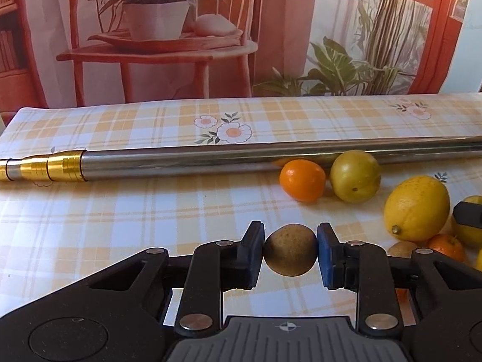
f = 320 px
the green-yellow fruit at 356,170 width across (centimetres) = 4
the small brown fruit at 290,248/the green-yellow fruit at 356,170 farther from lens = green-yellow fruit
